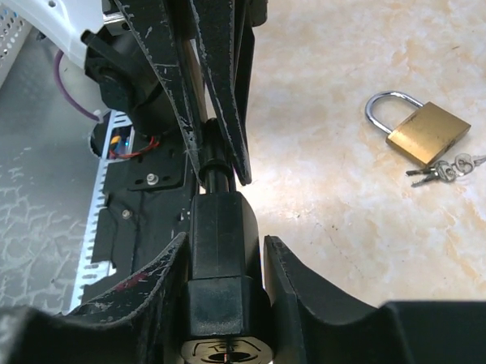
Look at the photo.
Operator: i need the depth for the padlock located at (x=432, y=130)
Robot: Roughly 35.5 cm from the viewpoint.
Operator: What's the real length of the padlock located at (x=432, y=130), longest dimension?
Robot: Somewhere around 10.1 cm.
